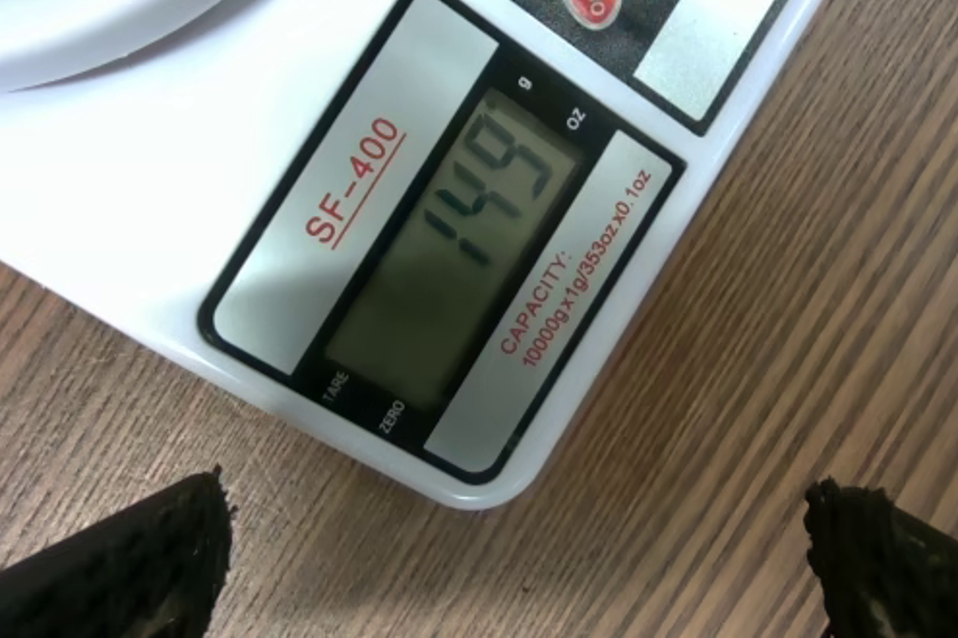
how far left or right do the fingers have to go to be in line with the scale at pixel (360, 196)
Answer in cm. Digits only. Positive means right.
Answer:
-2.7
From the tips of the fingers, how far forward along the approach axis is the scale in cm? Digits only.
Answer:
2.6
The display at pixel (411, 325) is the target. How far do I shift sideways and vertically to align in cm? Digits only. Use signs: + is right and down.
Answer:
-2.0, -2.1
What distance separates the display from the camera in cm? Digits only.
Answer:
10.4
Determine, in the wrist camera frame, whether the TCP must shift up or down to point straight at the scale.
Answer:
up
